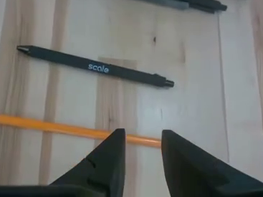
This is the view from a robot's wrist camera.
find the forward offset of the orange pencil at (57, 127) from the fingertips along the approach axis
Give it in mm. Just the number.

78

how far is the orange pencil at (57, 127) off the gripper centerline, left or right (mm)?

left 65

